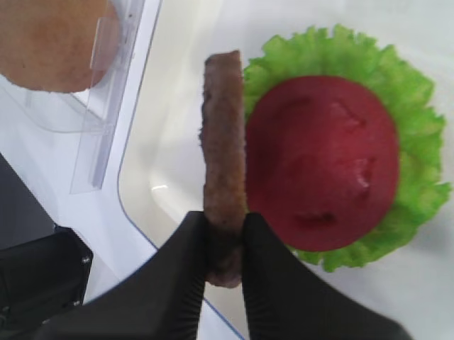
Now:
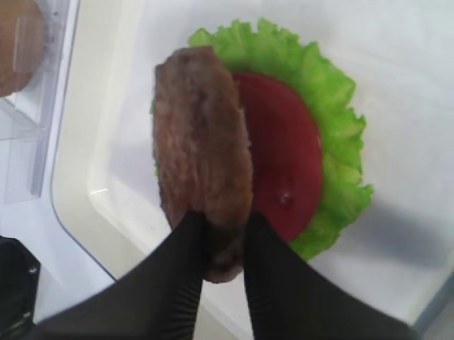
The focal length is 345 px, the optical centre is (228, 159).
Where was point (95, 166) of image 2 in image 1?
[157, 160]
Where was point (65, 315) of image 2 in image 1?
on the gripper
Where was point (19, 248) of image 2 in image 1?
[73, 237]
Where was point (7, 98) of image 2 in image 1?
[76, 95]
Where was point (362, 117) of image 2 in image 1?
[441, 116]
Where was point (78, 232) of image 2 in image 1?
[140, 221]
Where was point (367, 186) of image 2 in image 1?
[446, 184]
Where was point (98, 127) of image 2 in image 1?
[164, 123]
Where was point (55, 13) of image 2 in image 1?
[130, 15]
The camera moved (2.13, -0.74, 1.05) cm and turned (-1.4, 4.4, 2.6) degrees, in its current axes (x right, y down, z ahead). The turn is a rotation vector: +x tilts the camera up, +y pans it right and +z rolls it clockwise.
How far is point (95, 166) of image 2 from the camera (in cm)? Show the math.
Same point in image 1: (157, 160)
Lens distortion: small
With the camera's turn undone = (157, 160) rotated by (1.4, -4.4, -2.6) degrees = (129, 155)
Shift in x = 129 − 95 = 34 px
Pixels from centre = 129 − 228 = -99 px
Depth = (focal length × move right − pixels from centre × move ahead) / shift = (345 × 2.13 − (-99) × 1.05) / 34 = (734.85 − (-103.95)) / 34 = 838.8 / 34 = 24.7 cm
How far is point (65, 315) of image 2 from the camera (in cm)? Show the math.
Same point in image 1: it moves with the camera, so can't triangulate
Depth ≈ 5.9 cm
